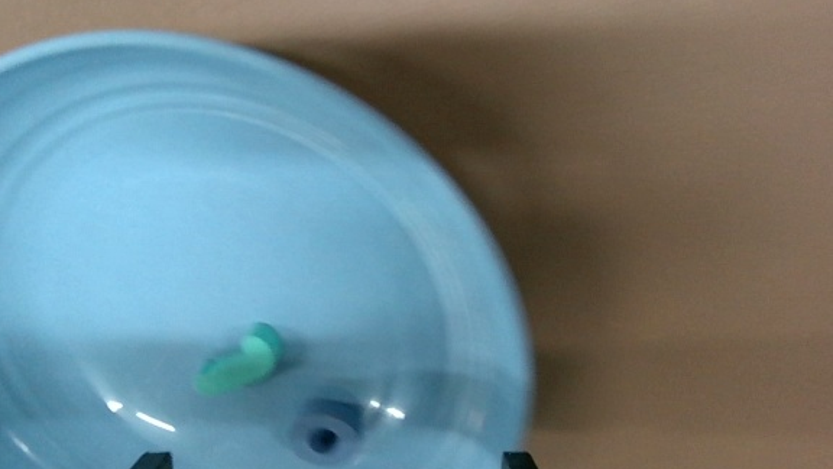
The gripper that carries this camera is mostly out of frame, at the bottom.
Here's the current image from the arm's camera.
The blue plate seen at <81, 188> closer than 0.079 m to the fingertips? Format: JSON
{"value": false}

